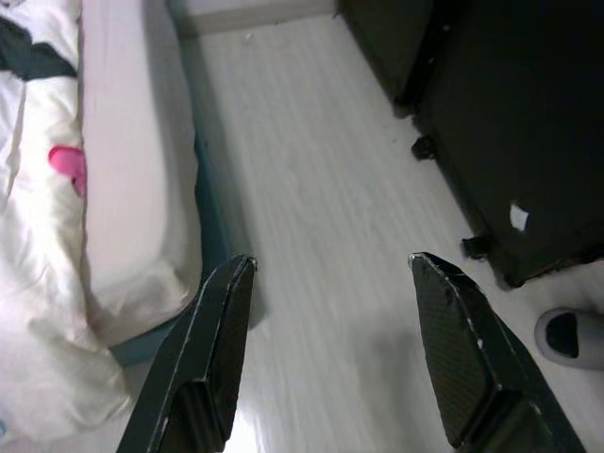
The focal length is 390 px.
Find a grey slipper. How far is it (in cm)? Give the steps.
Pixel: (569, 335)
Opposite edges: (569, 309), (569, 365)
Span in the image = 365 − 309 = 56 px
Physical span ≈ 10.7 cm
Distance from the camera = focal length × physical span / span in the image = 390 × 10.7 / 56 = 74.5 cm
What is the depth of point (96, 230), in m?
0.43
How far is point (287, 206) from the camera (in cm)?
86.8
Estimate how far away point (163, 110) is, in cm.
54.4
